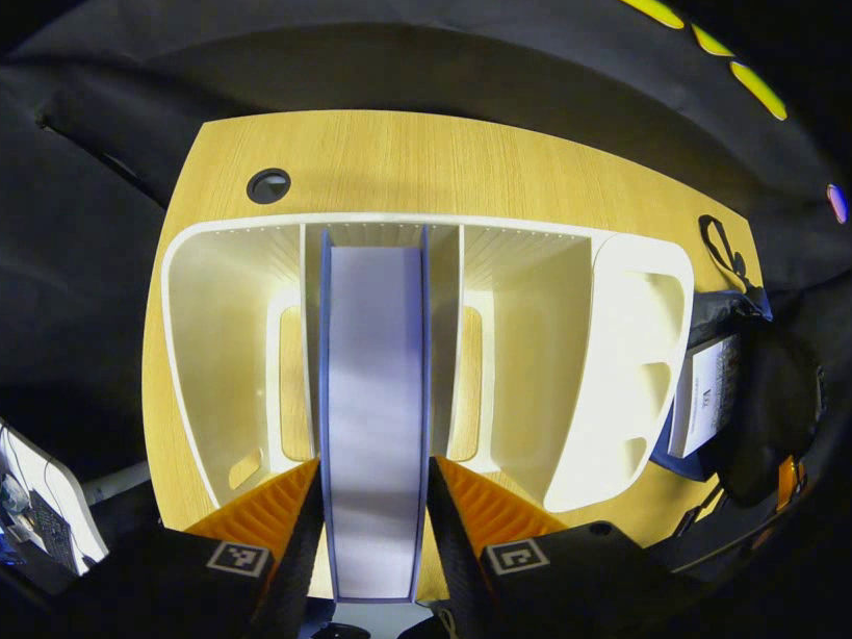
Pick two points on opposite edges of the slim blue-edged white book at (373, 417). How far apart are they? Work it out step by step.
Real size ≈ 4.5 cm
Edges: (317, 417), (429, 417)
Size in the image = 429 - 317 = 112 px
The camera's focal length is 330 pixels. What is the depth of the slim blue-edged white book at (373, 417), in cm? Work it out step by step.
Distance from the camera = focal length · real size / size in the image = 330 · 4.5 / 112 = 13.3 cm
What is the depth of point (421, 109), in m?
0.353
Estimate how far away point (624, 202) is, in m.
0.357
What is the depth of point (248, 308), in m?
0.271
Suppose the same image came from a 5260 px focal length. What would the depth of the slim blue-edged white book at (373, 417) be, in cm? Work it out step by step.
Distance from the camera = focal length · real size / size in the image = 5260 · 4.5 / 112 = 211.3 cm
